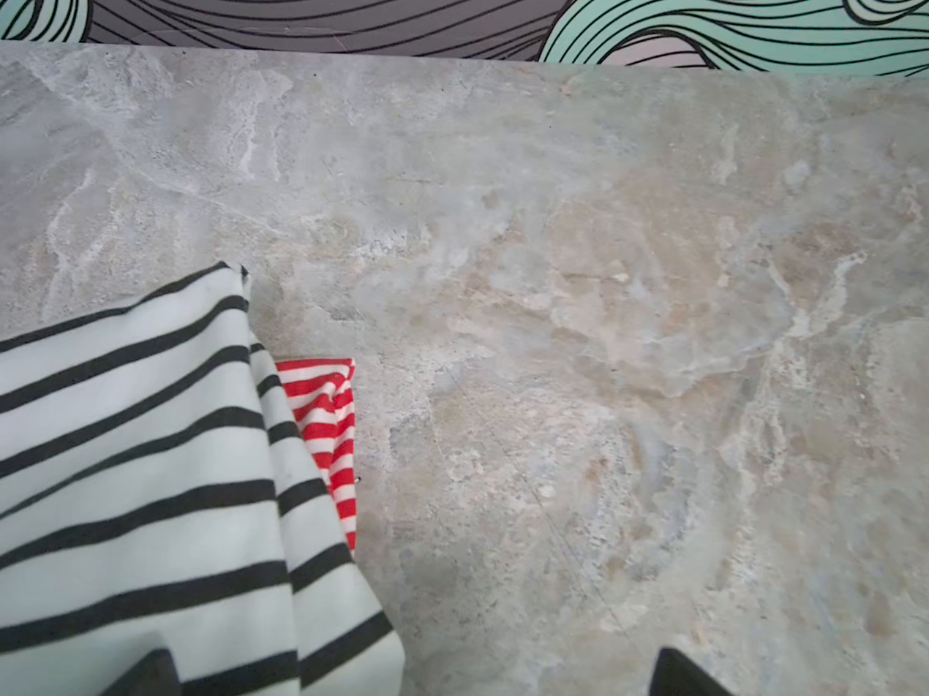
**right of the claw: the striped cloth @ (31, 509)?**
No

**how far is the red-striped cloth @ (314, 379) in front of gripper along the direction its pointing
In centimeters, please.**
8.6

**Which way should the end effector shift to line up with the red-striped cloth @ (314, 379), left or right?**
left

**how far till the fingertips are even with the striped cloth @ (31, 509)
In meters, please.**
0.032

